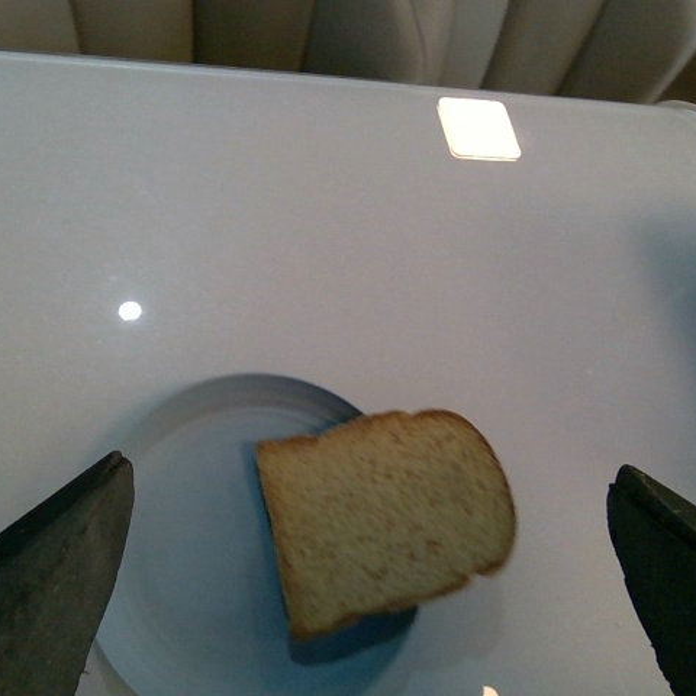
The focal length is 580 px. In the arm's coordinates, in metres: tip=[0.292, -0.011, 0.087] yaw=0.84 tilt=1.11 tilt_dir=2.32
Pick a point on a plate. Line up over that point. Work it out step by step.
Plate: at (179, 580)
Spot straight below the gripper: (230, 648)
Error right in the picture ≈ -0.032 m
Error up in the picture ≈ 0.033 m
Picture right, in the arm's axes = (cos(yaw), sin(yaw)) = (cos(0.84), sin(0.84)) = (0.667, 0.745)
Picture up, in the arm's axes = (-sin(yaw), cos(yaw)) = (-0.745, 0.667)
Move = error right * picture right + error up * picture up = -0.032 * (0.667, 0.745) + 0.033 * (-0.745, 0.667) = (-0.046, -0.002) m
Goal = tip + move = (0.292, -0.011) + (-0.046, -0.002) = (0.246, -0.013) m
Length of the move = sqrt((-0.046)^2 + (-0.002)^2) = 0.046 m
Lined up already (within 0.02 m)? 0.046 >= 0.02, so no
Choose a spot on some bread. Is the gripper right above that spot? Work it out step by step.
Bread: at (382, 515)
Spot straight below the gripper: (230, 648)
Error right in the picture ≈ 0.075 m
Error up in the picture ≈ 0.066 m
Picture right, in the arm's axes = (cos(yaw), sin(yaw)) = (cos(0.84), sin(0.84)) = (0.667, 0.745)
Picture up, in the arm's axes = (-sin(yaw), cos(yaw)) = (-0.745, 0.667)
Move = error right * picture right + error up * picture up = 0.075 * (0.667, 0.745) + 0.066 * (-0.745, 0.667) = (0.001, 0.100) m
Goal = tip + move = (0.292, -0.011) + (0.001, 0.100) = (0.293, 0.089) m
Length of the move = sqrt(0.001^2 + 0.100^2) = 0.100 m
Lined up (within 0.02 m)? 0.100 >= 0.02, so no
